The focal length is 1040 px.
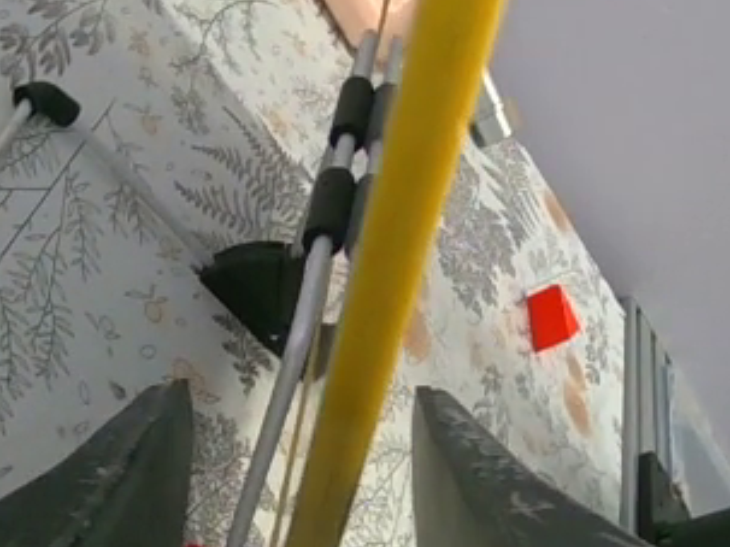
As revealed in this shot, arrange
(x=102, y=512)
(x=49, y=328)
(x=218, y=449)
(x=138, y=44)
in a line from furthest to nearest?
(x=138, y=44) > (x=218, y=449) > (x=49, y=328) > (x=102, y=512)

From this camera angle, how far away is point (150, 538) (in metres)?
0.111

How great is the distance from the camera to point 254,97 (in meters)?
0.504

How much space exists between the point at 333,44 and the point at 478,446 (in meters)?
0.529

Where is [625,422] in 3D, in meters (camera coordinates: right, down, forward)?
(0.196, 0.114, 0.795)

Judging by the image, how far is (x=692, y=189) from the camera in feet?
2.975

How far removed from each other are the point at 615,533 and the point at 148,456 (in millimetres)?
49

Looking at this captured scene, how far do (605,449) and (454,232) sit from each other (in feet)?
0.658

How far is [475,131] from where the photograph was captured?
76.7 cm

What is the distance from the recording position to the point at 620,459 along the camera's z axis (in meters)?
0.751

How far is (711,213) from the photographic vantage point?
914mm

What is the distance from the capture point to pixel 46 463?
298 mm

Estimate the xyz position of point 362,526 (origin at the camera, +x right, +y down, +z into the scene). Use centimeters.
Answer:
(-0.2, 10.4, 42.7)

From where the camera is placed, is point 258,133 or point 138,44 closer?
point 138,44

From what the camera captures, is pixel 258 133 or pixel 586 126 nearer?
pixel 258 133

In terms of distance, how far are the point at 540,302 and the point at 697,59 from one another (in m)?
0.279

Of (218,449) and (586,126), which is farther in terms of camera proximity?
(586,126)

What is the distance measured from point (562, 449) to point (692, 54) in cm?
37.1

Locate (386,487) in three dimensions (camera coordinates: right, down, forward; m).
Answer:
(0.009, 0.095, 0.458)

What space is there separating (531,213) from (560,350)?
0.128m

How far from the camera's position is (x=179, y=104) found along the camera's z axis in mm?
443

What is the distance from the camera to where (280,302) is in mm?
408

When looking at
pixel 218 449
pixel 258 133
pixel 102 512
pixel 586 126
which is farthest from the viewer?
pixel 586 126
